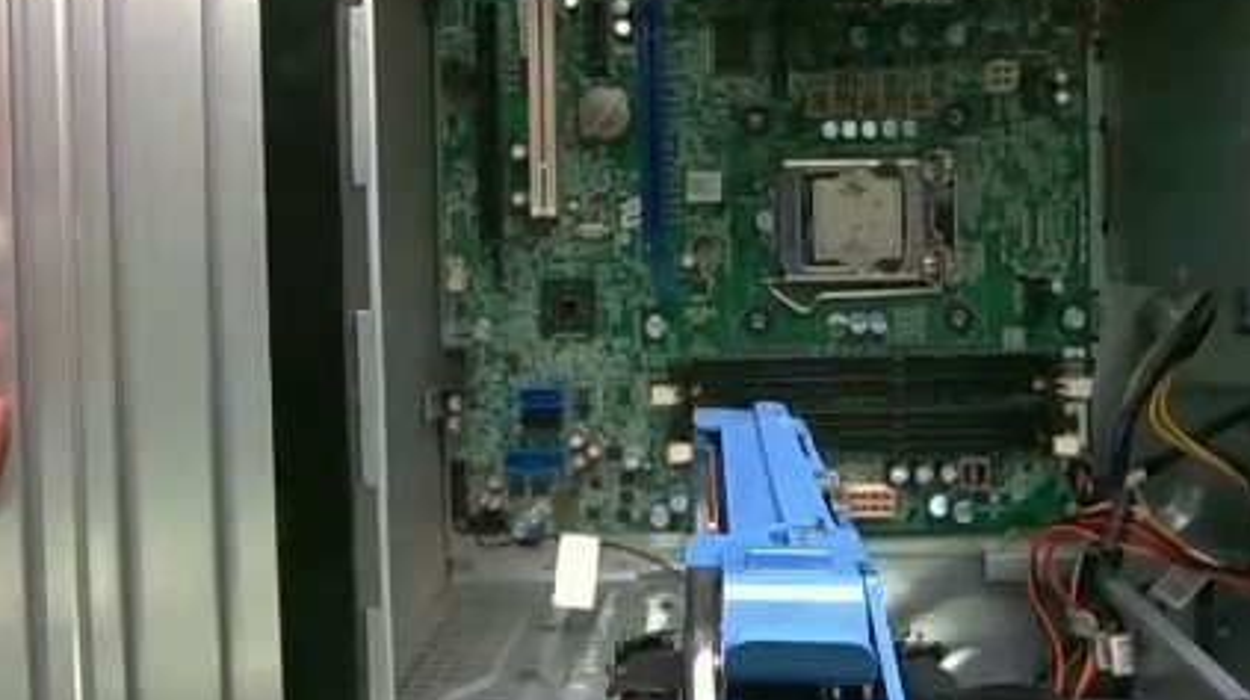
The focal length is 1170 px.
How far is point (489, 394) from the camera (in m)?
0.45
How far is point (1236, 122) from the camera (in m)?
0.33
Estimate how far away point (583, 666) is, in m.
0.36
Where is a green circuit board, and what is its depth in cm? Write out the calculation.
Location: (772, 172)
Edge pixels: (441, 217), (1088, 217)
Apparent span = 1088 - 441 = 647 px
True span ~ 24.4 cm
Depth = focal length * true span / apparent span = 1170 * 24.4 / 647 = 44.1 cm
